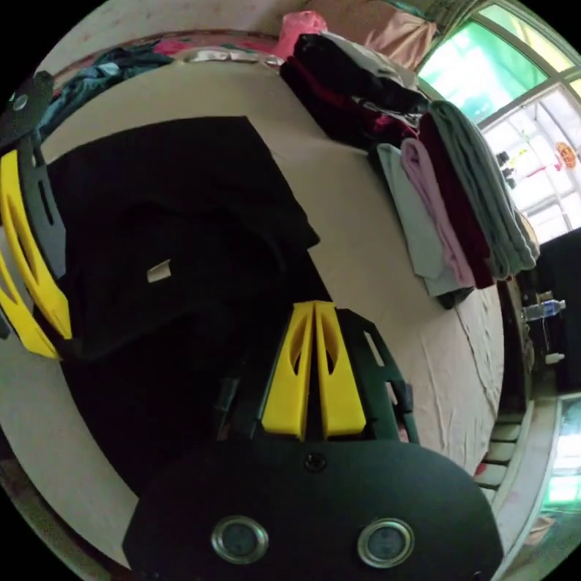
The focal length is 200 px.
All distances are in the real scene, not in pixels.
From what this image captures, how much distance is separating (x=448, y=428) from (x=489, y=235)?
1.447ft

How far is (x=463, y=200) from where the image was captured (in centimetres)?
30.7

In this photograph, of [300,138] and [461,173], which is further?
[300,138]

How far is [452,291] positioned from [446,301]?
2.8 centimetres

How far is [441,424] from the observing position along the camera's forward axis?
0.31m

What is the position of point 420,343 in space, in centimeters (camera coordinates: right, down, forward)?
(25.4, 10.1, 34.0)

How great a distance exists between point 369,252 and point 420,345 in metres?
0.21

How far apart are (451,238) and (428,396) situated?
333 millimetres

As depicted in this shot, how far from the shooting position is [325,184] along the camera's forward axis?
37.0cm

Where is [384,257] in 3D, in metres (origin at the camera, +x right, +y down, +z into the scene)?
(0.178, -0.065, 0.364)

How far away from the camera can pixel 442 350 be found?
363 millimetres

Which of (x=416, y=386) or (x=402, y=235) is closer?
(x=416, y=386)

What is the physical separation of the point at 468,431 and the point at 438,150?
0.72m

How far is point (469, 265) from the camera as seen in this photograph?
0.32 meters

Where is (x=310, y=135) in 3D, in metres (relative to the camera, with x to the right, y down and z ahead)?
(0.038, -0.370, 0.413)

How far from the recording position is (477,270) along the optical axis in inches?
12.18

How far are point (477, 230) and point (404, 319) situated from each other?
9.80 inches

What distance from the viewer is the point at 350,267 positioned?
0.33 metres

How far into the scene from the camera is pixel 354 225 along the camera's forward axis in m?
0.36

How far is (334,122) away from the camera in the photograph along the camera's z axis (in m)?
0.42
